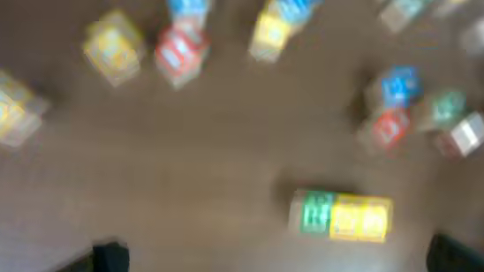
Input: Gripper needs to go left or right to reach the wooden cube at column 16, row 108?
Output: Left
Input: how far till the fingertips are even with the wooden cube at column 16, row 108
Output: Approx. 5.2 in
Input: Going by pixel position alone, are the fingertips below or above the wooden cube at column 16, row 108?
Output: Below
